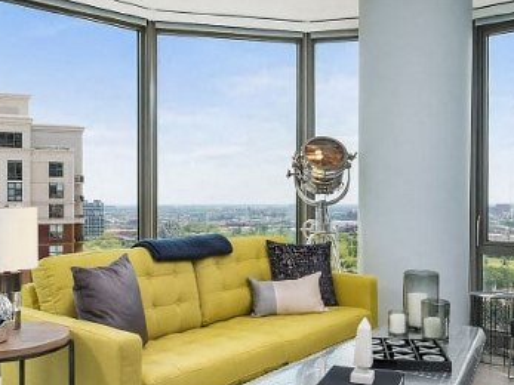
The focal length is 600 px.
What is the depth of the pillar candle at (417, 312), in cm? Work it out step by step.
Edges: (418, 291), (416, 328)
Actual span: about 20.6 cm
Span in pixels = sqrt((418 - 416)^2 + (328 - 291)^2) = 37 px
Distance = focal length * actual span / span in pixels = 600 * 20.6 / 37 = 334.1 cm
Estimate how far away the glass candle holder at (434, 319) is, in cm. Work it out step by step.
Edges: (436, 298), (436, 339)
Actual span: about 21.3 cm
Span in pixels = 339 - 298 = 41 px
Distance = focal length * actual span / span in pixels = 600 * 21.3 / 41 = 311.7 cm
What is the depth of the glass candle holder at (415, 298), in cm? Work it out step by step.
Edges: (418, 269), (418, 330)
Actual span: about 38.9 cm
Span in pixels = 330 - 269 = 61 px
Distance = focal length * actual span / span in pixels = 600 * 38.9 / 61 = 382.6 cm
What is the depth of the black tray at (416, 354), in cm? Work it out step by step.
Edges: (372, 355), (450, 358)
Actual span: about 33.0 cm
Span in pixels = sqrt((450 - 372)^2 + (358 - 355)^2) = 78 px
Distance = focal length * actual span / span in pixels = 600 * 33.0 / 78 = 253.8 cm
